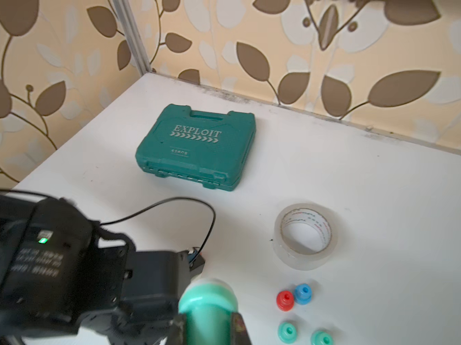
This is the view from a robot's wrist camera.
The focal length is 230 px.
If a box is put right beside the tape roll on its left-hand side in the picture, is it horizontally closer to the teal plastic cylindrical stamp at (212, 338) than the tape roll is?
yes

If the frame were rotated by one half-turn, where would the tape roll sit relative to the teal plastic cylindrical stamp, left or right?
left

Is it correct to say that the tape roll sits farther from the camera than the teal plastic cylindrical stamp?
yes

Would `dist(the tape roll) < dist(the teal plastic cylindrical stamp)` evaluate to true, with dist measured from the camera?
no

